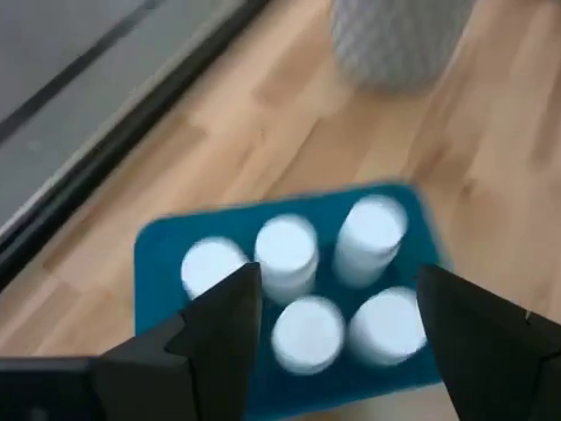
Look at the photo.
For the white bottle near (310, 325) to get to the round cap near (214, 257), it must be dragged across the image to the left.
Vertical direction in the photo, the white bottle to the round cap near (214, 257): up.
